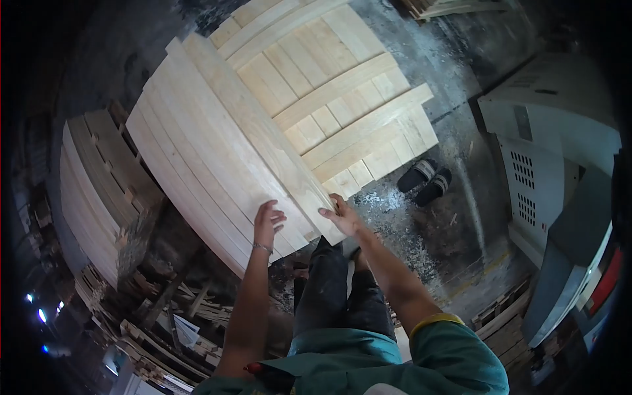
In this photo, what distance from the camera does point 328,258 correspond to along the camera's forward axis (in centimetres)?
68.0

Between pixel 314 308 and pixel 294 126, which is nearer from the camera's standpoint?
pixel 314 308

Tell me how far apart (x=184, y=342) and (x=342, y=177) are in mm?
1256

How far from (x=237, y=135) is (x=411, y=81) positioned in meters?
0.861

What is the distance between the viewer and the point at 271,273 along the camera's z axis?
1338mm

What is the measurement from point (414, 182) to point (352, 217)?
2.137ft

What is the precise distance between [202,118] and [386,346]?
82.4cm

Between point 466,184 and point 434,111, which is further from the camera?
point 466,184

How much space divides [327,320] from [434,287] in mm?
1283

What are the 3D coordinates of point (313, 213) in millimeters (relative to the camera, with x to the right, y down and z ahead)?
(-15, 34, 549)

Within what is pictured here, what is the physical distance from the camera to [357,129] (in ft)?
2.006

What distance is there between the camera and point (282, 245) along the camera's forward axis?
662 millimetres

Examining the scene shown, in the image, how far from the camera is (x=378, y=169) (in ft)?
2.217

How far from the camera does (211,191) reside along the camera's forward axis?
1.927ft

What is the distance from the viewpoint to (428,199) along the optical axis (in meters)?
1.053

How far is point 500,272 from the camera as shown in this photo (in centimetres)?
124.8

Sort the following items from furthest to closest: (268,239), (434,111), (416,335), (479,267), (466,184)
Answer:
(479,267), (466,184), (434,111), (268,239), (416,335)

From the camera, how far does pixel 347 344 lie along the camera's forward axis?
0.406m

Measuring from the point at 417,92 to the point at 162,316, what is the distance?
1.597 metres

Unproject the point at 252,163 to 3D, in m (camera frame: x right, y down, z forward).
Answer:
(-0.190, -0.106, 0.554)

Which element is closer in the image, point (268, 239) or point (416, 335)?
point (416, 335)

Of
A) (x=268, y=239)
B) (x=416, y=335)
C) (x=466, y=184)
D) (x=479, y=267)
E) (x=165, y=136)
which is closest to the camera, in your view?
(x=416, y=335)

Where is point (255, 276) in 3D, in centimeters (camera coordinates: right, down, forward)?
(-13.3, 15.8, 39.0)
